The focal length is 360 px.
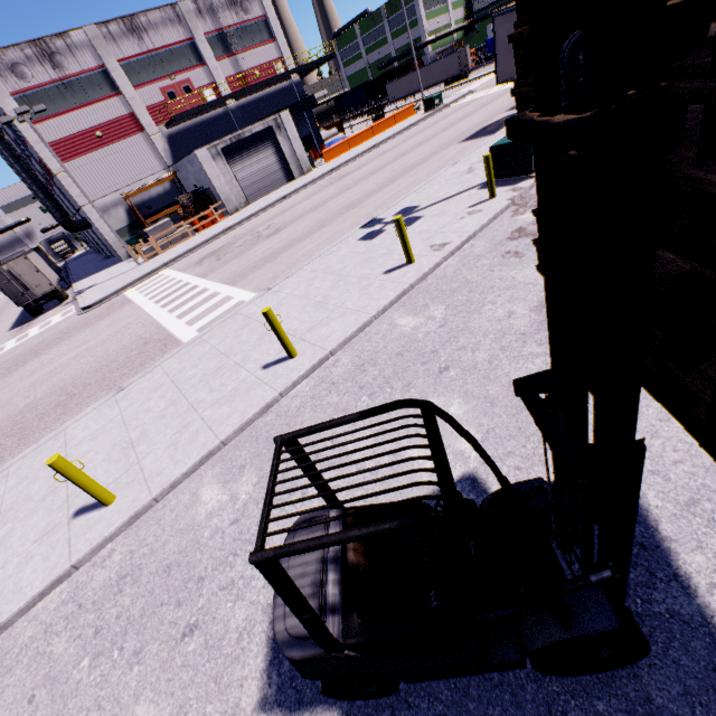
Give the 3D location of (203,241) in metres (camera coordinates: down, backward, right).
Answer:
(-7.90, -24.19, -10.47)

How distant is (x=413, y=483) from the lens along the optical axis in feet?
5.98

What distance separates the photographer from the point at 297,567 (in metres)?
2.79

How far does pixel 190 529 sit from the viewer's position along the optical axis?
5.12 m

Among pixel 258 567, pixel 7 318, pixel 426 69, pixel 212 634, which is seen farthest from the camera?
pixel 426 69

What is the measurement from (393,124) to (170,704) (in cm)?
4324

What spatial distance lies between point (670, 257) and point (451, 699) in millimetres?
3405

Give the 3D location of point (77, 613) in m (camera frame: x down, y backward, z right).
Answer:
(3.36, -4.71, -3.69)

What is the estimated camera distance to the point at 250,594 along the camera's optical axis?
13.3 ft

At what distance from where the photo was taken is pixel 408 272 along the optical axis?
869cm

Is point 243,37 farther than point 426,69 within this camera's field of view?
No

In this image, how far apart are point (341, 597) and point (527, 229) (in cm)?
861

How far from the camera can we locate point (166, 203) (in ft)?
108

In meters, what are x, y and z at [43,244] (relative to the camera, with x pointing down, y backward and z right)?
(-24.40, -76.94, -67.68)

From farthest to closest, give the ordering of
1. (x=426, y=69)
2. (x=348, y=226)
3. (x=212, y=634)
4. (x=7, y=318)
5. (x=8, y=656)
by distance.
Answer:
(x=426, y=69) > (x=7, y=318) > (x=348, y=226) > (x=8, y=656) > (x=212, y=634)

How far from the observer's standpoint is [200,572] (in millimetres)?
4516

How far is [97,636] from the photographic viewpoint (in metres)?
4.35

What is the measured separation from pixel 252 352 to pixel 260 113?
37.7m

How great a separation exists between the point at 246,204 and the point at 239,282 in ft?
61.8

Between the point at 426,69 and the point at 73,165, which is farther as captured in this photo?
the point at 426,69

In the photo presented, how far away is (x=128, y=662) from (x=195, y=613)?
2.67ft

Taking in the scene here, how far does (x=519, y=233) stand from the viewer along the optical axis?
27.8 ft

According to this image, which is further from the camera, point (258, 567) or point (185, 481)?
point (185, 481)
